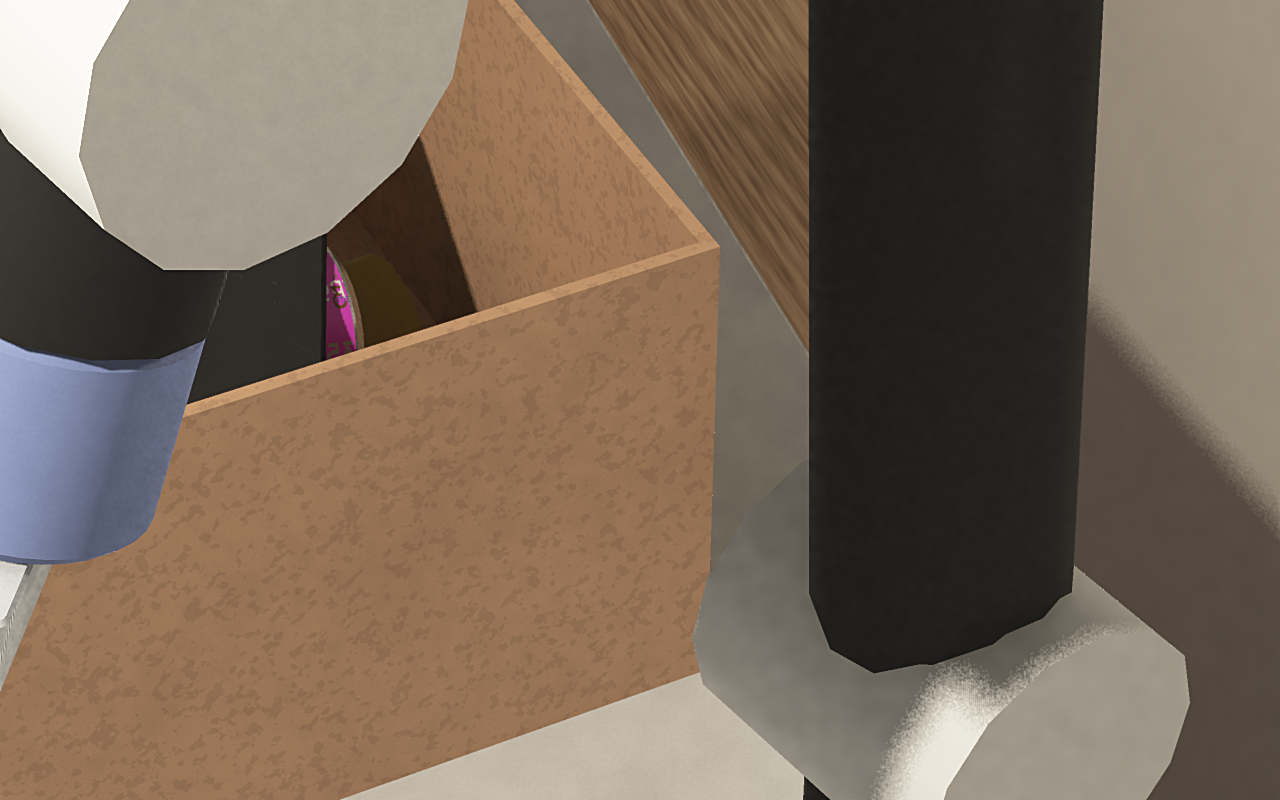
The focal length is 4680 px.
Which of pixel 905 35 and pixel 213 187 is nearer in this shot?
pixel 213 187

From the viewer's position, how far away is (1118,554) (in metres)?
2.039

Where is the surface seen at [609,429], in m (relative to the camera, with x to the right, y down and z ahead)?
(-0.009, 0.009, 1.375)

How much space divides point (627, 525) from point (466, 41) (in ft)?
0.572

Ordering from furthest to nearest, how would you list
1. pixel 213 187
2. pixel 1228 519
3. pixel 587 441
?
1. pixel 1228 519
2. pixel 587 441
3. pixel 213 187

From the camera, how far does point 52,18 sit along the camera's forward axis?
0.830 meters

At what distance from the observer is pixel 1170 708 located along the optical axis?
117.1 centimetres

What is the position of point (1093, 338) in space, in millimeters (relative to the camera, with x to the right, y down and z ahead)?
(195, -26, 2010)

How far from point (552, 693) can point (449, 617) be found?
0.190 ft

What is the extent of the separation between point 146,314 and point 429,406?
45.1 cm

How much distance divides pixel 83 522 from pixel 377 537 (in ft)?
1.486

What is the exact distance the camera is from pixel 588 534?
4.589 feet

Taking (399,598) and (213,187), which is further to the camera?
(399,598)

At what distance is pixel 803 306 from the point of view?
101.27 inches

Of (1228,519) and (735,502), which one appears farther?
(1228,519)

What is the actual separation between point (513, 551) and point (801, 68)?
1.377m

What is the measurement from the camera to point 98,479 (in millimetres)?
901

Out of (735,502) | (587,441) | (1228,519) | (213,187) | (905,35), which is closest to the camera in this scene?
(213,187)

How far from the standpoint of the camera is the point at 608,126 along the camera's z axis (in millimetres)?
1393

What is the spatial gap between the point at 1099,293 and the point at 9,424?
114.9cm

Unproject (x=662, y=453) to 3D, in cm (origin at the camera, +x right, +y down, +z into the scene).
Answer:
(0.7, 1.6, 139.3)

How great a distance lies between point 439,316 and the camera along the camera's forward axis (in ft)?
5.177

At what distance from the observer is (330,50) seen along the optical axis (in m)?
0.858
